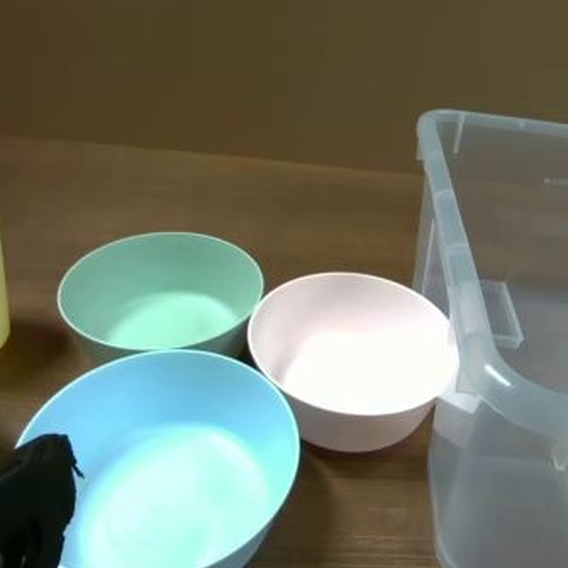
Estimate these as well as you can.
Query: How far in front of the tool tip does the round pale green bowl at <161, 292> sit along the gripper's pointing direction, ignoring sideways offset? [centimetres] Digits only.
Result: 27.9
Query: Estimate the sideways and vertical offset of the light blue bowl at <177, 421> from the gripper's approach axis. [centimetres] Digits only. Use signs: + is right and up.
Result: -8.8, -13.2
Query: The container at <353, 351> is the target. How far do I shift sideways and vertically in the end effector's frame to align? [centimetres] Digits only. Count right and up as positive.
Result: 0.7, -14.0
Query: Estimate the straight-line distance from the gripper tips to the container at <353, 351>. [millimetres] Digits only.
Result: 274
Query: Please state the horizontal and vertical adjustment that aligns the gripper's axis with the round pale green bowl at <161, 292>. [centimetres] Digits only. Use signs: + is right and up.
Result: -13.1, -12.0
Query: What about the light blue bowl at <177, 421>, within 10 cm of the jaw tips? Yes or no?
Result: No.
